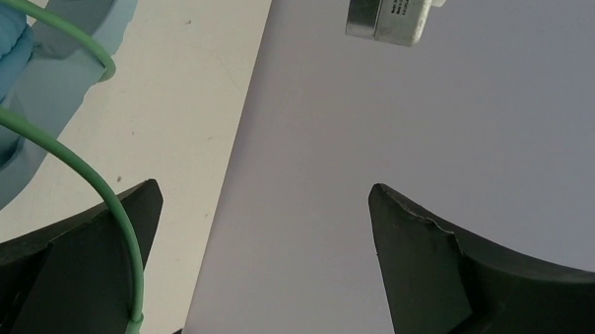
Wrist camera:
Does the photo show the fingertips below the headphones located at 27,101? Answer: yes
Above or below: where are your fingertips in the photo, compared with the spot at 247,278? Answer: above
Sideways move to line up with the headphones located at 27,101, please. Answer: 6.4 cm left
